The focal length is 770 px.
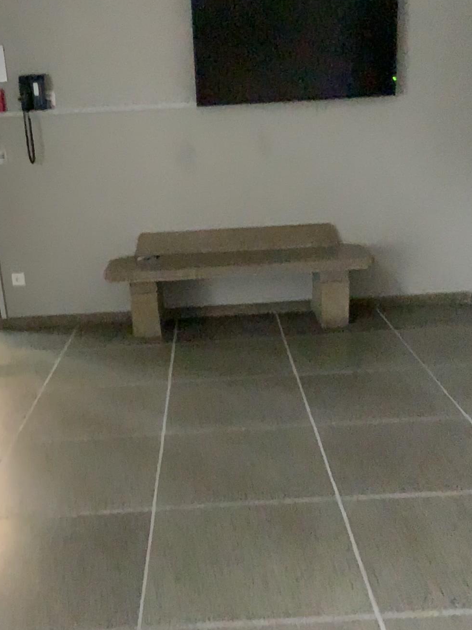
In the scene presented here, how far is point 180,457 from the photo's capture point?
3218 mm

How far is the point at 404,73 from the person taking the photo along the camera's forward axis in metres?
5.03

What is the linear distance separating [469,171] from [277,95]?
130 cm

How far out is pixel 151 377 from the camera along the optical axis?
4.16 meters

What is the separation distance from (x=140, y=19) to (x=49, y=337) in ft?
6.89

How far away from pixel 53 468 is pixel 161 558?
34.1 inches

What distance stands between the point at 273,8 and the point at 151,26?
779 millimetres

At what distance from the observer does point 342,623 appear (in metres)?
2.14

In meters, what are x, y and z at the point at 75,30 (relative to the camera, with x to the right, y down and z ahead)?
(-1.03, -1.81, 4.96)

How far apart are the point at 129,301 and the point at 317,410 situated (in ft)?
5.87

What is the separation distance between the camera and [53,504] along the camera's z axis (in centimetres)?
287

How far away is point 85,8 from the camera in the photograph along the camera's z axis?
194 inches

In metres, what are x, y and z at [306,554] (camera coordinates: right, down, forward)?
(0.23, 0.78, 2.48)

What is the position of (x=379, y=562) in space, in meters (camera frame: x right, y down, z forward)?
(0.45, 0.78, 2.42)

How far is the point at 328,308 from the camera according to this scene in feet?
15.5

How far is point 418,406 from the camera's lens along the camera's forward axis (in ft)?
11.9

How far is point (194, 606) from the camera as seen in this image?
7.35ft
